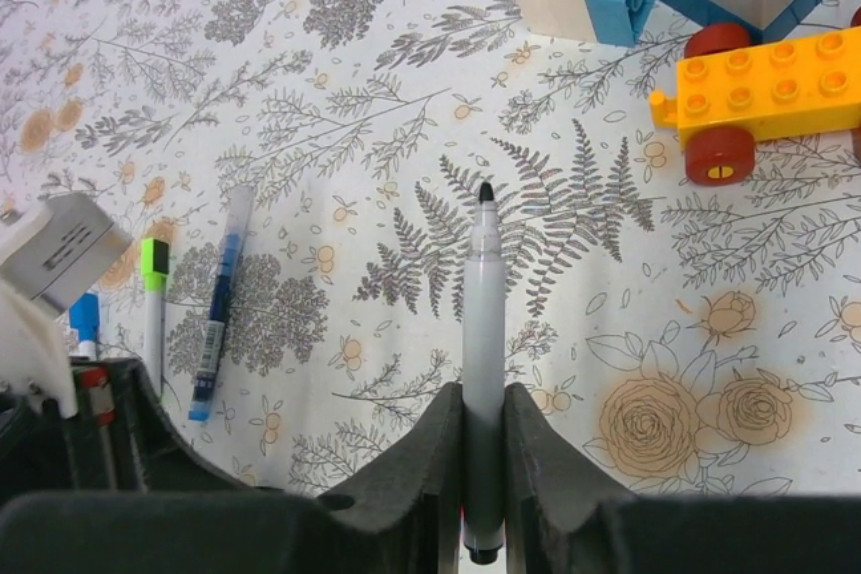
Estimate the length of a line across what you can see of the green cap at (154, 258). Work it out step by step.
Actual size ≈ 3.2 cm
Edge pixels: (154, 239), (154, 290)
Size in the image = 290 - 239 = 51 px
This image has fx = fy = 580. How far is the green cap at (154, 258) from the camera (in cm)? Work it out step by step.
Depth = focal length * actual size / size in the image = 580 * 3.2 / 51 = 36.4 cm
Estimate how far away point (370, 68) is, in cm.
34.1
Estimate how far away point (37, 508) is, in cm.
3.5
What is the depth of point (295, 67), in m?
0.367
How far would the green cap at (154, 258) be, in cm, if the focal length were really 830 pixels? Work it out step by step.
Depth = focal length * actual size / size in the image = 830 * 3.2 / 51 = 52.1 cm
